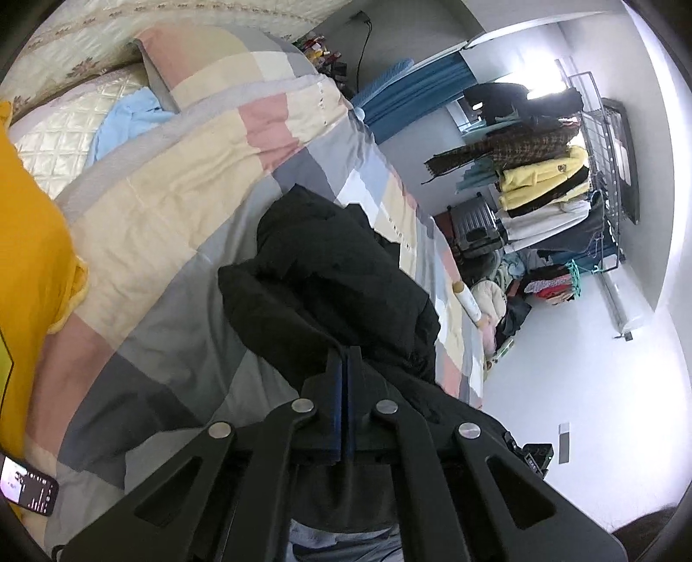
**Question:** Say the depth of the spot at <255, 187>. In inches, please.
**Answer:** approximately 17.4 in

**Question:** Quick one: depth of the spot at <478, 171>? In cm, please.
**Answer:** approximately 173.0 cm

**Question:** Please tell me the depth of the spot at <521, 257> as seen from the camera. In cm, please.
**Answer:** approximately 209.9 cm

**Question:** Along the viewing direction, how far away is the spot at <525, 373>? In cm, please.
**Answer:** approximately 184.8 cm

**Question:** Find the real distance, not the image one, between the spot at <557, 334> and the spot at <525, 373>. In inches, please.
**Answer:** approximately 18.8 in

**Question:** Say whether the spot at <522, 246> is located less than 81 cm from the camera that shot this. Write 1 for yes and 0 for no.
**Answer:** 0

